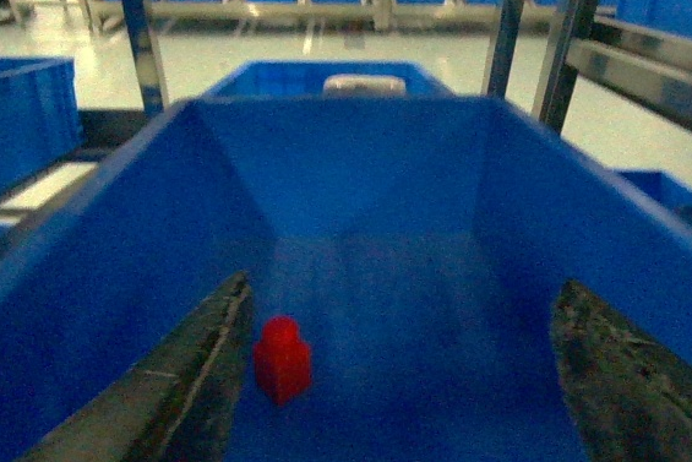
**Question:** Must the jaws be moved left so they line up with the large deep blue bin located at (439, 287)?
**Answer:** No

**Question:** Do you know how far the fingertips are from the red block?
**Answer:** 26.9 cm

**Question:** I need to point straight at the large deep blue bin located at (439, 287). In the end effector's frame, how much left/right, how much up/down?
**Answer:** Right 7.0 cm; down 27.8 cm

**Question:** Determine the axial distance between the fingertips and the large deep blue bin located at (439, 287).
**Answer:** 30.1 cm

